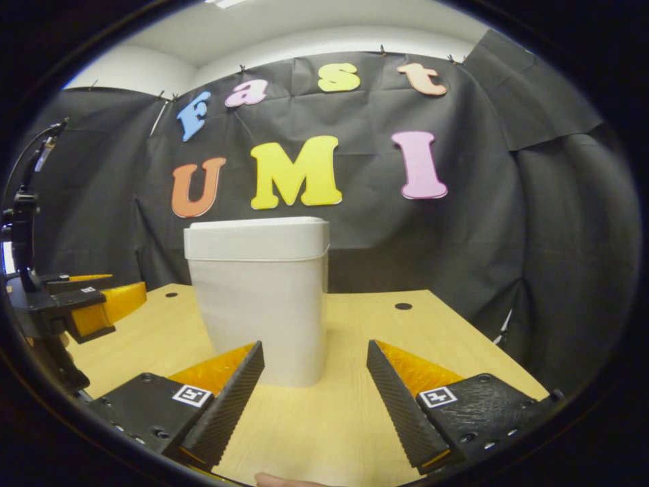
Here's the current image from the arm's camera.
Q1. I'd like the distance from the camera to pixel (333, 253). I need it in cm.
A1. It's about 75.0 cm away.

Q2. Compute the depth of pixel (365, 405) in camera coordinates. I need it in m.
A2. It's roughly 0.243 m from the lens.

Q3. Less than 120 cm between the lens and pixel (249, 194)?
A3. Yes.

